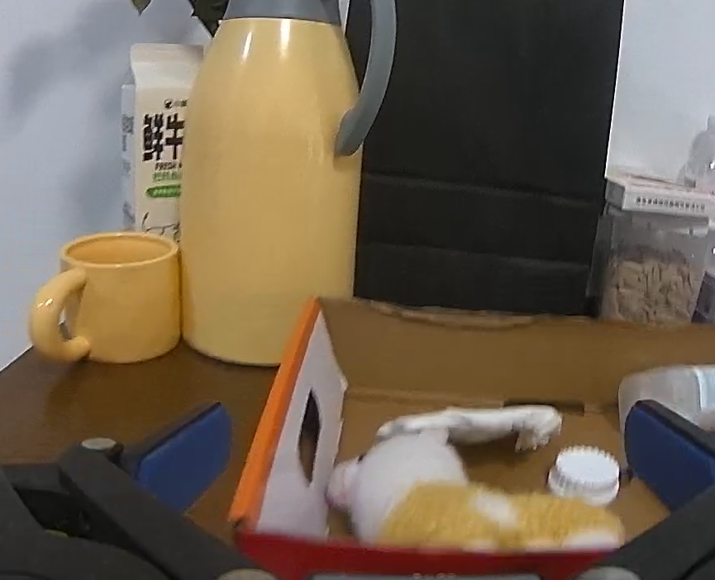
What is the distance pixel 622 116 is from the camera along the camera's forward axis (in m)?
0.623

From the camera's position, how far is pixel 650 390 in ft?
1.153

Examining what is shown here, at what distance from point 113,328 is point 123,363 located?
0.029 metres

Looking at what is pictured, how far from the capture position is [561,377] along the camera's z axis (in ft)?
1.341

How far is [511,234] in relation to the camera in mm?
562

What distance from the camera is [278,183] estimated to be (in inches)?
16.52

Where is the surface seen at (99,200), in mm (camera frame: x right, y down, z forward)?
(-320, -105, 710)

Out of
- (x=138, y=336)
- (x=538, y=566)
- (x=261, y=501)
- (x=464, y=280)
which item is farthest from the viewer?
(x=464, y=280)

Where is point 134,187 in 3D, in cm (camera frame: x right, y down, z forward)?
(-19.6, -8.7, 51.0)

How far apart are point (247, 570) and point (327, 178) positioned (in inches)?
14.96

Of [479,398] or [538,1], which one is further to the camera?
[538,1]

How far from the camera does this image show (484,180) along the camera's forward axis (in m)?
0.553

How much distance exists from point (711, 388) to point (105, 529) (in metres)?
0.355

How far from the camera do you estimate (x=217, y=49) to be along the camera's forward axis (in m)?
0.414

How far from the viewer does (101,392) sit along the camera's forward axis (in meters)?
0.399

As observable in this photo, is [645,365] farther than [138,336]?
No

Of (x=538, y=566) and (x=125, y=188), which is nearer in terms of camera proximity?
(x=538, y=566)

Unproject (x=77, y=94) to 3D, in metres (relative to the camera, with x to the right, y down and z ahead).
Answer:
(-0.348, -0.230, 0.674)

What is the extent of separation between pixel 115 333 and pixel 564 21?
46.1 centimetres

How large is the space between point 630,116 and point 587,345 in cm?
35.4

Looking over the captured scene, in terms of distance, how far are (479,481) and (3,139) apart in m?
0.714

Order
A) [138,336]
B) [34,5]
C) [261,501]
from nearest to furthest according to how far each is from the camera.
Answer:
1. [261,501]
2. [138,336]
3. [34,5]

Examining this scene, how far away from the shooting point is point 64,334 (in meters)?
0.423
